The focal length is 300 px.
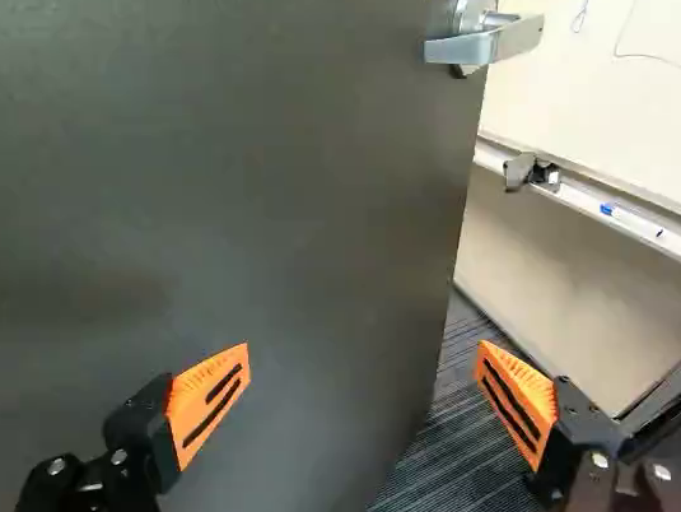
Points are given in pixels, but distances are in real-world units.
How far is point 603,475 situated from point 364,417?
1.583ft

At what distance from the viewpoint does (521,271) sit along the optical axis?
3.450ft

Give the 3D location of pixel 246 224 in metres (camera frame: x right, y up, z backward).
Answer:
(-0.066, 0.021, -0.217)

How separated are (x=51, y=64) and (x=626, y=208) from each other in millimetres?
855

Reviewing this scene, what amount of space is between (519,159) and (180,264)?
832 mm

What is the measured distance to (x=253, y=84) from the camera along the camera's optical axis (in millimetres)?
190

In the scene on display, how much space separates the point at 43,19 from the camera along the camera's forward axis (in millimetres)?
129

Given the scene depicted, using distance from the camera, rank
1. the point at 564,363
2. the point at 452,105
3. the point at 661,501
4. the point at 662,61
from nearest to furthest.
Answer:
the point at 661,501 → the point at 452,105 → the point at 662,61 → the point at 564,363

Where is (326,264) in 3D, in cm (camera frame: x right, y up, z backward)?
(-1.4, -0.9, -29.5)

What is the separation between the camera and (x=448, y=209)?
0.472 meters

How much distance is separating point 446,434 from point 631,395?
0.543 metres

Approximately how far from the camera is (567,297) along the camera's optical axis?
0.897 m

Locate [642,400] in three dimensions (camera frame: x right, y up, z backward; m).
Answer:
(0.791, -0.377, -0.710)

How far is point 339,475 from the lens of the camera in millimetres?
525

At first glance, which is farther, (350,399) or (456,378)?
(456,378)

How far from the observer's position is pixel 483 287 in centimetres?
125.5

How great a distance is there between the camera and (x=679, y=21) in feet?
1.534

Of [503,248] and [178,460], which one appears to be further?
[503,248]

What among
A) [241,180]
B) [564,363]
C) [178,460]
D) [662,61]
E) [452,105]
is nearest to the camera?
[178,460]

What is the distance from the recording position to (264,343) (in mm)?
270

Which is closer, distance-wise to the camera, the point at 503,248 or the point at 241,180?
the point at 241,180

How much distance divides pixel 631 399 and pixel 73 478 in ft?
3.925

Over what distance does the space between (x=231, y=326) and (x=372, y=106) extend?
0.711 feet
